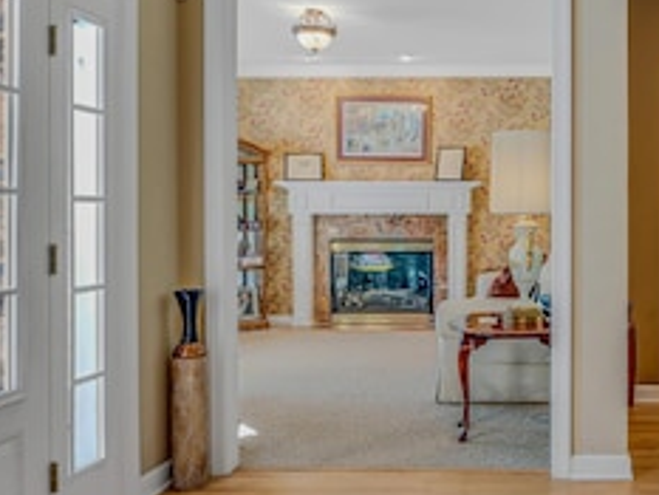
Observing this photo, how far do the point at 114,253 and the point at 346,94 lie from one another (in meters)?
4.93

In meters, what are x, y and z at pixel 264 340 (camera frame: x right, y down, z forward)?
(-0.48, 0.83, 7.09)

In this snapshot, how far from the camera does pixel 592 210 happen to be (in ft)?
9.64

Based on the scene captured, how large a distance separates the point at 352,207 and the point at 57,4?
5053 millimetres

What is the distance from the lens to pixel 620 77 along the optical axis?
9.43 feet

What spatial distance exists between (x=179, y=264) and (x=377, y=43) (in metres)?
3.86

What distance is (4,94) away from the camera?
2625 mm

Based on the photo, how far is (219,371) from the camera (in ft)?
11.4

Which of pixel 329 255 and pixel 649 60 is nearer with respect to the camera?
pixel 649 60

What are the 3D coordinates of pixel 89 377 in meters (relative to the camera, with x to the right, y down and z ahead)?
(-0.79, 0.46, 3.03)

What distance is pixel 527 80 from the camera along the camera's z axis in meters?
7.18

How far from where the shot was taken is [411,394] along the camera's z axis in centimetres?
469

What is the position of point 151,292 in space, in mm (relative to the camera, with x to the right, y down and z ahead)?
(-651, 176, 3311)

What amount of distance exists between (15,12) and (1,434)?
1296mm

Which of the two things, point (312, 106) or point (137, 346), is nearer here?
point (137, 346)

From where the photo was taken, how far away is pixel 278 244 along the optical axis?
8046mm

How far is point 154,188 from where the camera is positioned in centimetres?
332

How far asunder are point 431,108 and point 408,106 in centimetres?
23

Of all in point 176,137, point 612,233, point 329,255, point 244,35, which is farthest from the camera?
point 329,255

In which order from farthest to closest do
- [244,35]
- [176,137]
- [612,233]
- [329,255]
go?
[329,255] → [244,35] → [176,137] → [612,233]

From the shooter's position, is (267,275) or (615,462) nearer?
(615,462)

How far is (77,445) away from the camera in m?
2.99

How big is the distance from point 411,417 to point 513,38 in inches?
146
